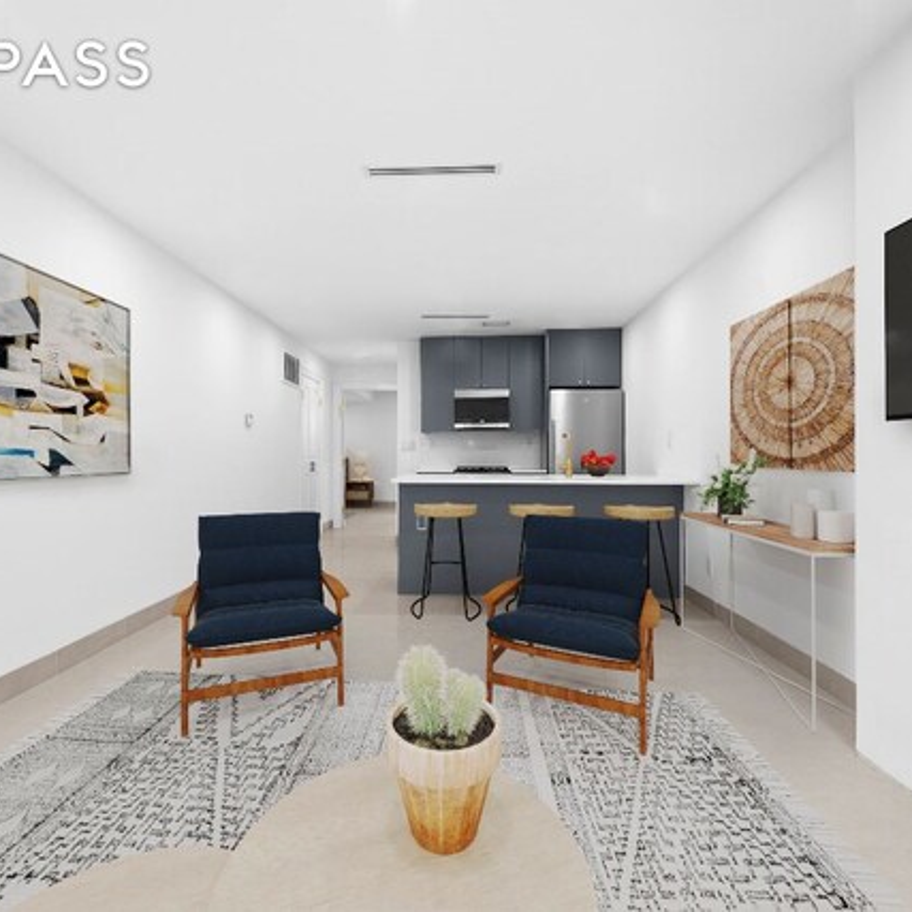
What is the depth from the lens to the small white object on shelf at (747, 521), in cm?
342.6
